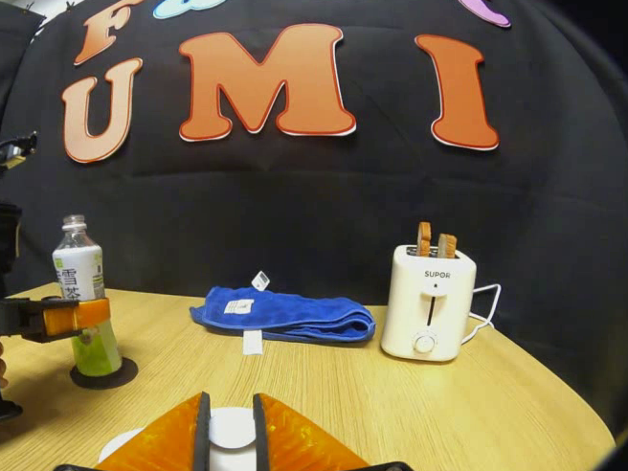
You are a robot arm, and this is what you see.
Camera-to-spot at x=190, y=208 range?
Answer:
0.578 metres.
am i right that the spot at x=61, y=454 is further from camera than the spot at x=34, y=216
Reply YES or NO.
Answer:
NO.
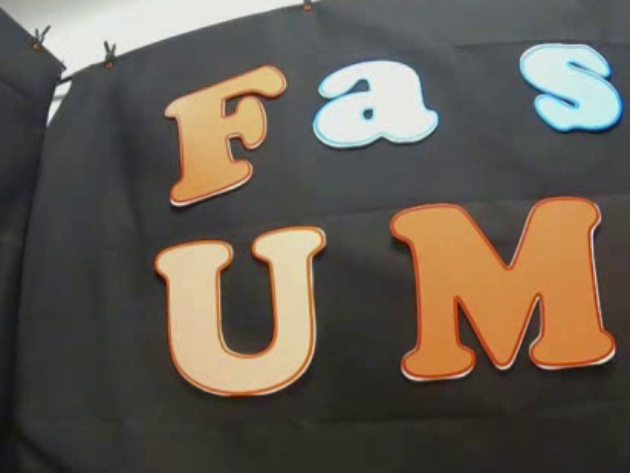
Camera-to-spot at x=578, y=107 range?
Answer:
0.813 metres.
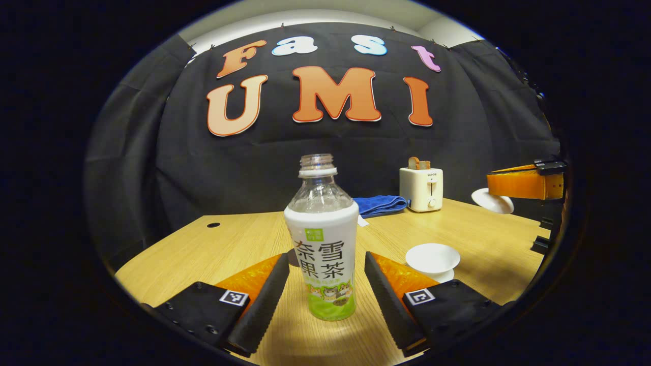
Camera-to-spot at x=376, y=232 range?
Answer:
0.388 metres.
